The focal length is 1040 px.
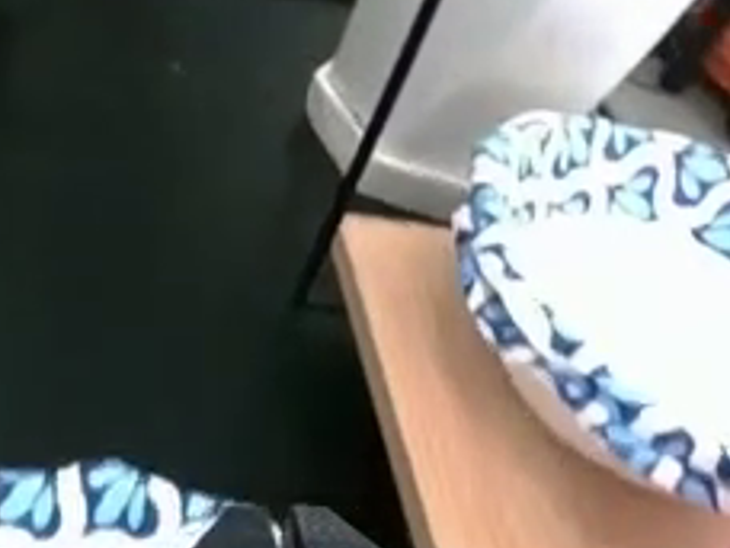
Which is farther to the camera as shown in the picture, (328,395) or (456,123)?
(456,123)

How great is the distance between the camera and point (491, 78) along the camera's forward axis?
0.47 meters

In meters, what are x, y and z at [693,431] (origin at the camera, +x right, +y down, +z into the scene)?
(0.092, 0.046, 0.313)

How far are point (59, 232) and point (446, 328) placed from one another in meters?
0.16

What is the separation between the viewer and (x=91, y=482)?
0.29 m

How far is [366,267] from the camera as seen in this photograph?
40.2 cm

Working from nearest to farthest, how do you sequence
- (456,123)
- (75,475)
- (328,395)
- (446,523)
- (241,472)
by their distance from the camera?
(75,475) → (446,523) → (241,472) → (328,395) → (456,123)

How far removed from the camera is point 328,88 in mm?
528

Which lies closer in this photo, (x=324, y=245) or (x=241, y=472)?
(x=241, y=472)

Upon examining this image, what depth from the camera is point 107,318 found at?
0.39m

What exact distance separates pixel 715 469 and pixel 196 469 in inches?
6.47

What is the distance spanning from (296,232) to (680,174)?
6.26 inches

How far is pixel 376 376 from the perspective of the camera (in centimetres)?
36.8

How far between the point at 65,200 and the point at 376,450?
168 mm

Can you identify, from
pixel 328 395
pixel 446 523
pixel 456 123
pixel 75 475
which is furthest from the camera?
pixel 456 123

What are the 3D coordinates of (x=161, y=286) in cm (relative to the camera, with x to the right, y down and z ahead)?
(-8.3, 0.5, 41.9)

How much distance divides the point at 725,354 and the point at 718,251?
0.04m

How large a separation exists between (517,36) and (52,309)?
0.22 meters

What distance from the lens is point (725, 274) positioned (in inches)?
17.42

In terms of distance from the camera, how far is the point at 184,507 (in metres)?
0.29

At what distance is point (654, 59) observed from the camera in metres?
2.82

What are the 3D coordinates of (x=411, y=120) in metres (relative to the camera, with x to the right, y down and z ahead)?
(0.018, -0.068, 0.487)

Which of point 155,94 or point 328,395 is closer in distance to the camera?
point 328,395
